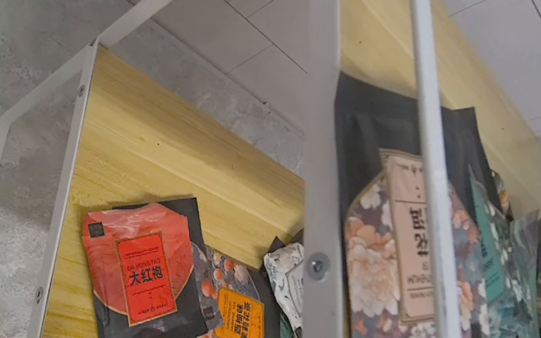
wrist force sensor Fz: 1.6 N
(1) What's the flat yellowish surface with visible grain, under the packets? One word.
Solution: Shelf
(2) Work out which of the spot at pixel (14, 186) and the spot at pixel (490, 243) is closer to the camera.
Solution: The spot at pixel (490, 243)
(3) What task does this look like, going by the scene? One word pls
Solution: Shelving
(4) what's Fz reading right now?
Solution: 1.6 N
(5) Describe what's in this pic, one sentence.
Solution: Several colourful, mostly dark-edged packets with Chinese labels sit on light wooden shelving with a pale metal frame, with grey tiles behind.
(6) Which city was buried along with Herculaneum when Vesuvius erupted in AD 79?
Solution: Pompeii was buried along with Herculaneum.
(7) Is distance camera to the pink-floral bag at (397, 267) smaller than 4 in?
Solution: No
